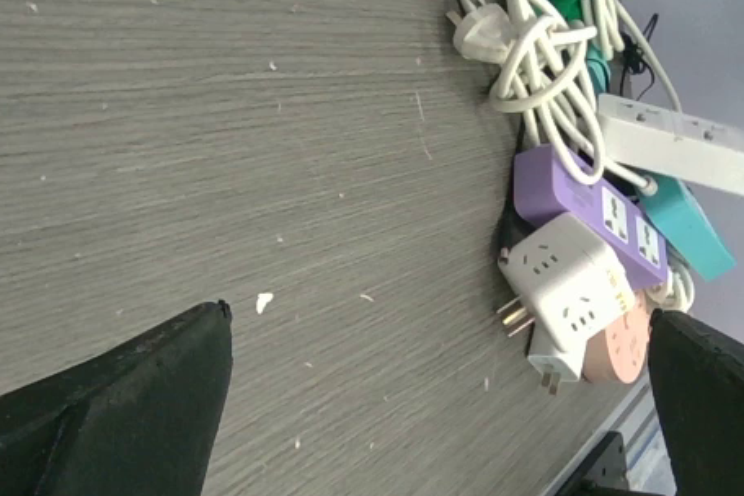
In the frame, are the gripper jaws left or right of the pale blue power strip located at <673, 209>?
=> left
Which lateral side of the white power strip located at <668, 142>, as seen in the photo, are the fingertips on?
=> left
